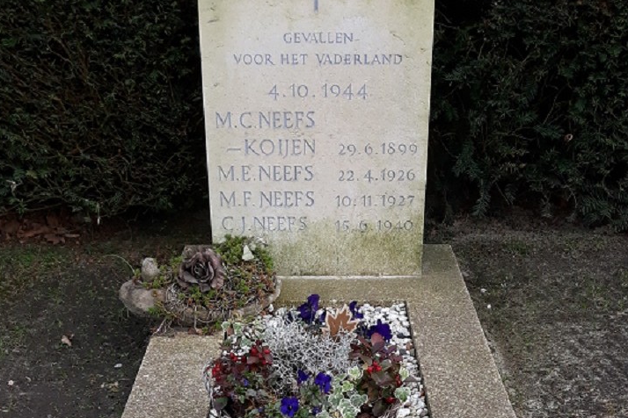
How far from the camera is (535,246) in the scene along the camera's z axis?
202 inches

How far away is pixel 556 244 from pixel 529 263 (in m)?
0.34

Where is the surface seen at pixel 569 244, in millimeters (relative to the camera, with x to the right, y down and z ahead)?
(1667, 232, 5107)

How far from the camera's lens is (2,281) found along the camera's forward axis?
15.5ft

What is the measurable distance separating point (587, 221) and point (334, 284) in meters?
1.98

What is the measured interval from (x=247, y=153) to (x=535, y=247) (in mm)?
2101

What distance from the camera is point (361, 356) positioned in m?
2.66

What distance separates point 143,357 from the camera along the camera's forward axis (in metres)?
3.59

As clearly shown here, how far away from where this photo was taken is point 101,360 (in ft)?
13.0

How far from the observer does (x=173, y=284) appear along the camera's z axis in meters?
3.80

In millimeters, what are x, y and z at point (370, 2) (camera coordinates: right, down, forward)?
(283, -1033, 3926)

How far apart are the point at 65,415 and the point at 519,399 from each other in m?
2.04

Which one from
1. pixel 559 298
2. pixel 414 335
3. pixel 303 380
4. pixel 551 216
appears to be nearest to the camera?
pixel 303 380

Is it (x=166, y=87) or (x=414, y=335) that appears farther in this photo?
(x=166, y=87)

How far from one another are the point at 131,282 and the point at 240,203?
726 millimetres

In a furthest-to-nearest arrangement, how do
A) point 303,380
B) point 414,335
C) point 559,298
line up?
point 559,298
point 414,335
point 303,380

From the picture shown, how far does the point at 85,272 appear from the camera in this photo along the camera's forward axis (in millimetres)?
4879

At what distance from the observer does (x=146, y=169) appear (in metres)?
4.86

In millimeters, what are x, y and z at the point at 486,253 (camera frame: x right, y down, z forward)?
(1112, 286, 5050)

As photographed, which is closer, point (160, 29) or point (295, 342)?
point (295, 342)

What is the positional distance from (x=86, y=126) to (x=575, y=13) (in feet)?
9.66

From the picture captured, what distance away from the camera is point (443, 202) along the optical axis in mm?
5313
